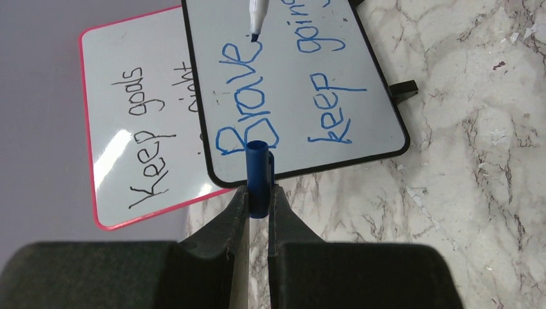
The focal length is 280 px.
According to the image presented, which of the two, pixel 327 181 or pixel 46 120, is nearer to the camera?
pixel 327 181

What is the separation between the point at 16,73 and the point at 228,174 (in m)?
0.505

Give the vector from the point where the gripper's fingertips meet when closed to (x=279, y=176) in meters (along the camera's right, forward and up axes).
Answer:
(0.011, 0.113, 0.001)

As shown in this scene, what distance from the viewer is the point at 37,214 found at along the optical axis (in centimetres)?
51.8

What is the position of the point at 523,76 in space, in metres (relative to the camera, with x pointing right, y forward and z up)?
(0.218, 0.243, 0.071)

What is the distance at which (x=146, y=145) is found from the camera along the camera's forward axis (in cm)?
44.3

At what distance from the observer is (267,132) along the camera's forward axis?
27.7cm

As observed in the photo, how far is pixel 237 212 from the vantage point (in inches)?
4.03

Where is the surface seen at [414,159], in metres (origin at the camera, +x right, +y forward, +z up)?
(0.154, 0.306, -0.003)

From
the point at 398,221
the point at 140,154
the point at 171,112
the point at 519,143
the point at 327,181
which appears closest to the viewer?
the point at 519,143

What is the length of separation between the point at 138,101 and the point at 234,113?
0.283 metres

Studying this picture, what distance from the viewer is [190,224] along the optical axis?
69.5cm

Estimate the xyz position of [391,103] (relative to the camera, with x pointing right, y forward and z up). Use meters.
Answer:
(0.127, 0.305, 0.059)

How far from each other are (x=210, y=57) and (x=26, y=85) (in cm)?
43.1

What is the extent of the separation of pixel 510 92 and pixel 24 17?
73.0 centimetres

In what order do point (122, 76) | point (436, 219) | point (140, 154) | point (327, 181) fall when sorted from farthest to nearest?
point (122, 76) > point (140, 154) > point (327, 181) > point (436, 219)

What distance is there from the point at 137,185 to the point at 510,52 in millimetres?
473

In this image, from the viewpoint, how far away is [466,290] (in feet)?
0.857

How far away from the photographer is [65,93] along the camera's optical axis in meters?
0.537

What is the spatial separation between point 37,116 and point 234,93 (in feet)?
1.498

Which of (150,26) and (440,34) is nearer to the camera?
(440,34)

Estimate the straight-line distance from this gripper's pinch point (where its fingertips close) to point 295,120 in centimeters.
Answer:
14.9

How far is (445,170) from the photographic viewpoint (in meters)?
0.282

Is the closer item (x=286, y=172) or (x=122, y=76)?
(x=286, y=172)

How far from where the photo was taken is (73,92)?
545mm

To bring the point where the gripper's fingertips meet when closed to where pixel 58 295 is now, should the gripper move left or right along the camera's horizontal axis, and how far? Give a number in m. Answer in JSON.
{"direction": "left", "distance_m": 0.016}

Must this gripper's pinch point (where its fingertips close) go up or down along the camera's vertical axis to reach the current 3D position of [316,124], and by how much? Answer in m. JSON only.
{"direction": "up", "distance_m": 0.052}
